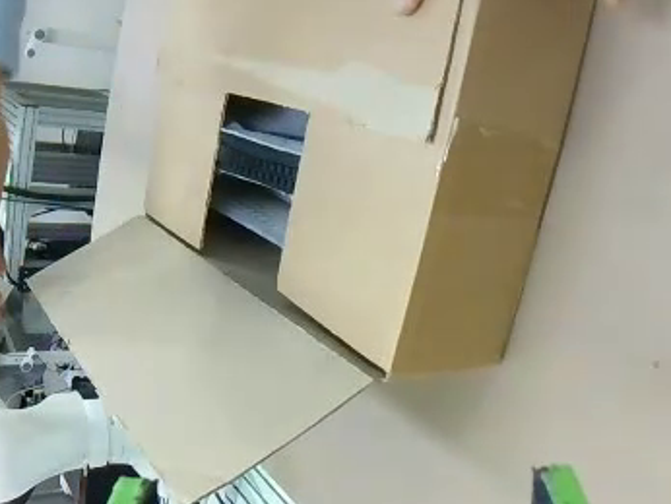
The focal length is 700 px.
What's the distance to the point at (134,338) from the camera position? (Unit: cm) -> 44.6
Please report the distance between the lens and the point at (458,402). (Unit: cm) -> 45.5
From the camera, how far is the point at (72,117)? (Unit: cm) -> 221.9
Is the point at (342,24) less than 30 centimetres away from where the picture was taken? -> No.
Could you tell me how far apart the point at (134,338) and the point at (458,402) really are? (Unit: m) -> 0.218
